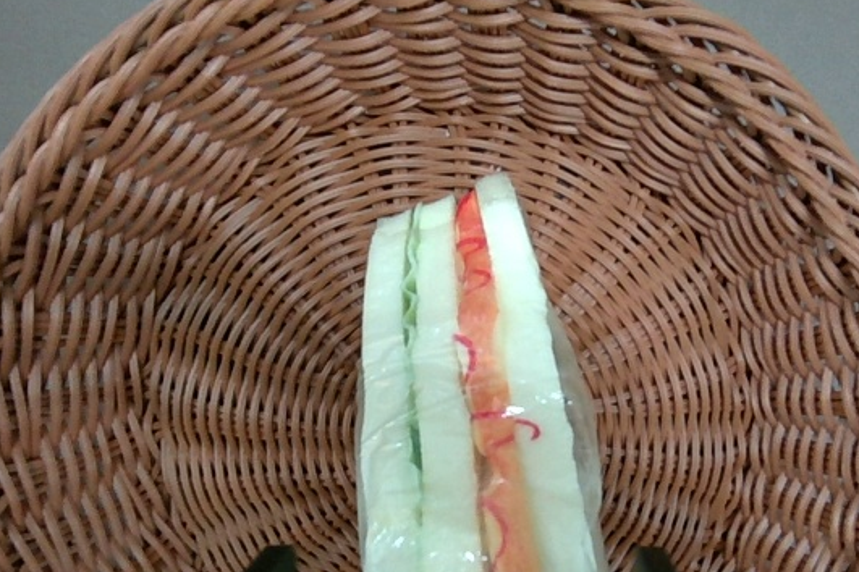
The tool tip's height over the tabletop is 8.1cm.
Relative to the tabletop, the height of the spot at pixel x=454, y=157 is 1.5cm.
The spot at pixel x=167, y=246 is 1.8cm above the tabletop.
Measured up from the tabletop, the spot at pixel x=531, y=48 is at 3.9cm.
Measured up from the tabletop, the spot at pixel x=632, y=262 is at 1.8cm.
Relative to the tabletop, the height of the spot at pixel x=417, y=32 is 4.2cm.
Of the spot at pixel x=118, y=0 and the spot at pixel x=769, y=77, the spot at pixel x=769, y=77 is higher.
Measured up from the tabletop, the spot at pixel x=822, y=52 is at 0.0cm.
